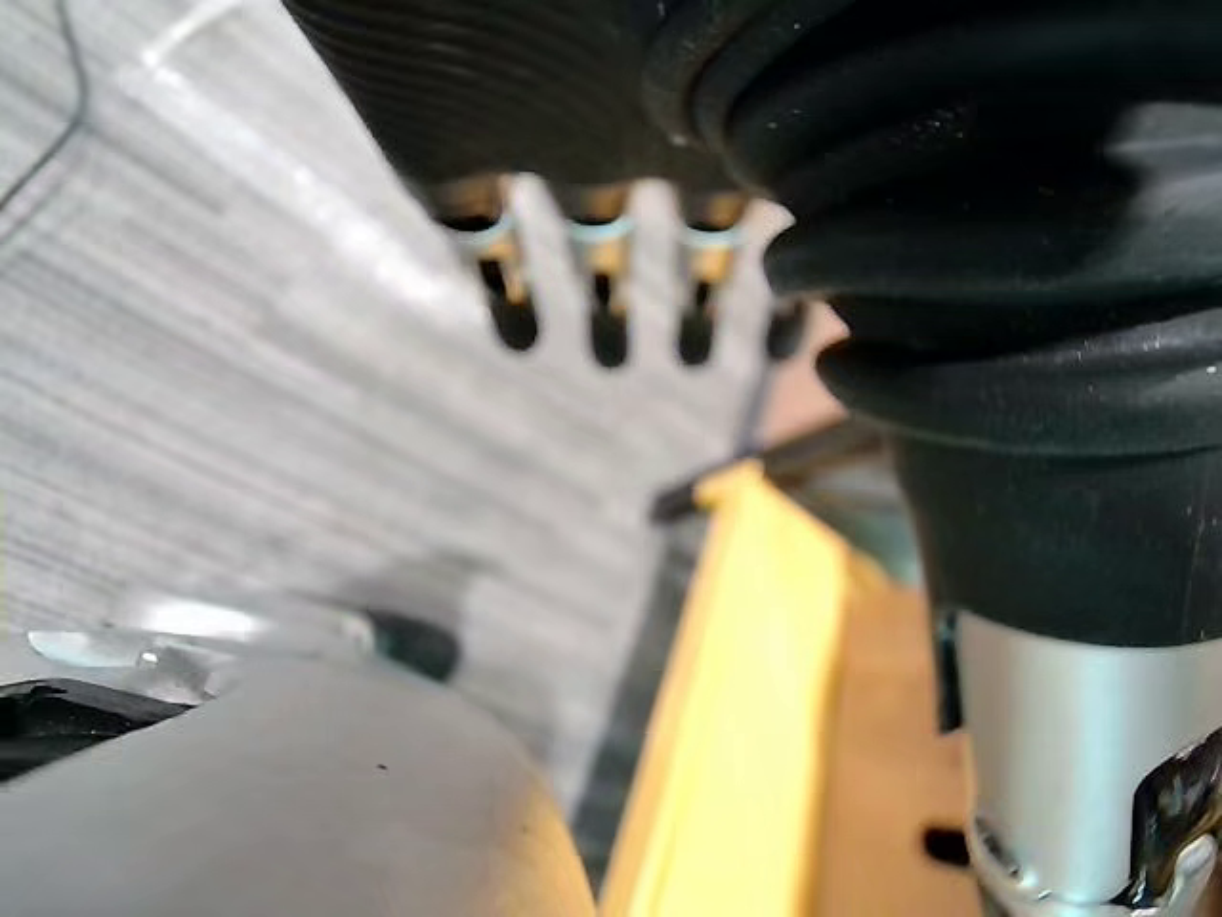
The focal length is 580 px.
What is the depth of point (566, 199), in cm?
10.3
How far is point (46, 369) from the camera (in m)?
0.470
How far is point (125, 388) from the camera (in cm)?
49.5
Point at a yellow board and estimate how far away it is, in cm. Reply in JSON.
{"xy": [718, 831], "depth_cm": 45.6}
